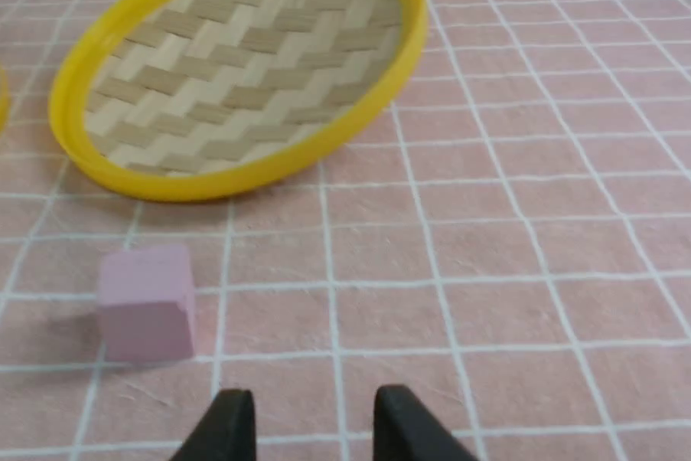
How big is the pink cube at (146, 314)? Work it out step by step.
Actual size ~ 4.5 cm
Edges: (144, 247), (148, 361)
Size in the image = sqrt((148 - 144)**2 + (361 - 247)**2) = 114 px
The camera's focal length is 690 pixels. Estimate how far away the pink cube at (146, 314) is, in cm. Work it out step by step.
Depth = focal length * actual size / size in the image = 690 * 4.5 / 114 = 27.2 cm
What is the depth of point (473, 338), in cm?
27.6
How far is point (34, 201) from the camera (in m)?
0.37
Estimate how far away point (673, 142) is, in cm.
36.7
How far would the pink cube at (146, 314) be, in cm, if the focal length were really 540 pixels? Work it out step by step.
Depth = focal length * actual size / size in the image = 540 * 4.5 / 114 = 21.3 cm
